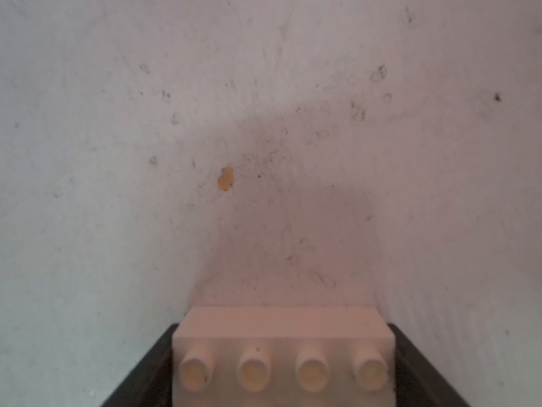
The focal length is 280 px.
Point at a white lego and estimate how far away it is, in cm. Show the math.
Pixel: (275, 370)
Endpoints: (174, 369), (393, 369)
Apparent size = 393 − 174 = 219 px
Actual size ≈ 5.7 cm
Distance from the camera = focal length × actual size ÷ apparent size = 280 × 5.7 ÷ 219 = 7.3 cm
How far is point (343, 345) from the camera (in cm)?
7.5
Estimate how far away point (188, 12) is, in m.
0.100
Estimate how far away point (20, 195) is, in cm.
10.1
